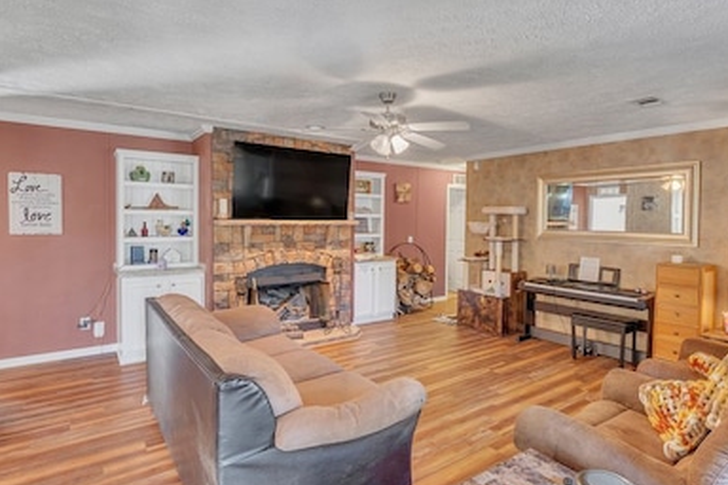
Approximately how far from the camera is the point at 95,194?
473 centimetres

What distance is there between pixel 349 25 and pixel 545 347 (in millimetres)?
4316

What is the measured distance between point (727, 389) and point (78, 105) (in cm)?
501

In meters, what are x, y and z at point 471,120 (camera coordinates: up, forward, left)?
(1.23, 4.07, -1.09)

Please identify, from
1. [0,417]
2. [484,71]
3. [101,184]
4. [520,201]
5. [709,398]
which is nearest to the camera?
[709,398]

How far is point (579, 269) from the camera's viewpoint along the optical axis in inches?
195

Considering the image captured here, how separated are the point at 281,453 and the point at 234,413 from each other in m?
0.29

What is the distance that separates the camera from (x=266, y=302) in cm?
540

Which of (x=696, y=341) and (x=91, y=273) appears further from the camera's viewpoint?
(x=91, y=273)

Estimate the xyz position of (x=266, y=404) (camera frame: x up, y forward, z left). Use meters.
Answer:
(-0.66, 1.84, 0.39)

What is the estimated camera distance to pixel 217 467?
1.81 meters

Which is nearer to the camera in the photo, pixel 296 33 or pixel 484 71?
pixel 296 33

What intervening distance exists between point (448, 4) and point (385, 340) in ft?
13.6

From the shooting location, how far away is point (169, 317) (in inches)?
107

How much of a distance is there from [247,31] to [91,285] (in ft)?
12.3

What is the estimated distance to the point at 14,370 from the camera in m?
4.36

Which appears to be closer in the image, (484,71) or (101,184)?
(484,71)

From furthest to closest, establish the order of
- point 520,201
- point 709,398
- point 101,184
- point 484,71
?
point 520,201 > point 101,184 > point 484,71 > point 709,398

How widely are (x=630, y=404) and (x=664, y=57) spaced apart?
2082 mm

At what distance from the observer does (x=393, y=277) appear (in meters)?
6.46

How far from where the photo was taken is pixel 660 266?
13.2ft

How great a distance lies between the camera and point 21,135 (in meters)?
4.33

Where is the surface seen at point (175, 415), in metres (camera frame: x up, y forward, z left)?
(-0.96, 2.53, 1.04)
